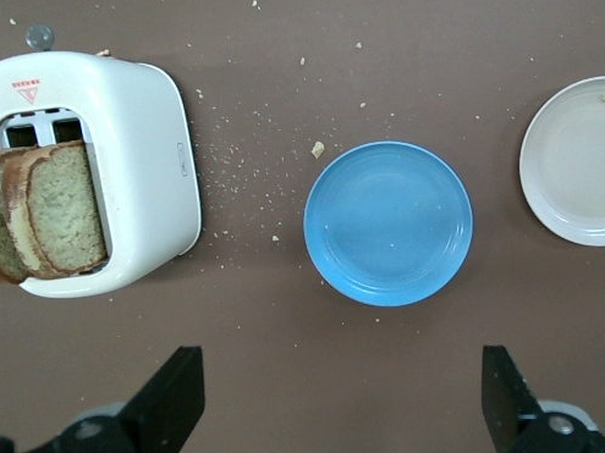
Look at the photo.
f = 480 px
How far forward along the gripper's axis does the toaster sit relative to the gripper's fingertips?
(a) 24 millimeters
(b) 115 millimeters
(c) 53 millimeters
(d) 250 millimeters
-> (d)
In the direction the gripper is pointing, how far off is the blue plate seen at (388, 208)?
(a) 103 millimeters
(b) 205 millimeters
(c) 405 millimeters
-> (c)
Looking at the image, how far left or right of the fingertips is the toaster?
(a) 278 millimeters to the left
(b) 278 millimeters to the right
-> (a)
What's the left-right separation from the fingertips to the blue plate?
(a) 26 millimeters to the left
(b) 26 millimeters to the right
-> (b)
